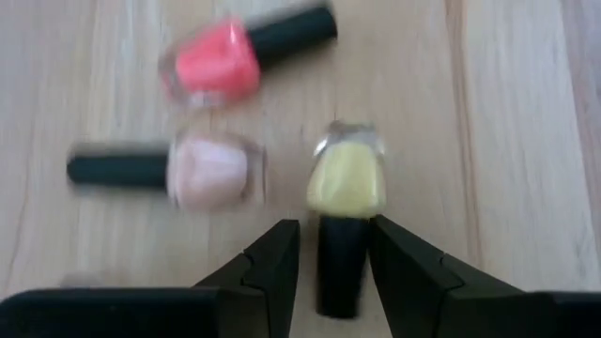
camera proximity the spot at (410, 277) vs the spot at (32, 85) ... the spot at (410, 277)
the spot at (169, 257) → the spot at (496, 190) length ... 11 centimetres
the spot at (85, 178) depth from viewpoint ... 9 centimetres
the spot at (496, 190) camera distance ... 10 centimetres
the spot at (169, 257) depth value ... 10 centimetres
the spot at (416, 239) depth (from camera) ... 8 centimetres
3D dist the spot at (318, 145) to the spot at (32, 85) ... 10 centimetres
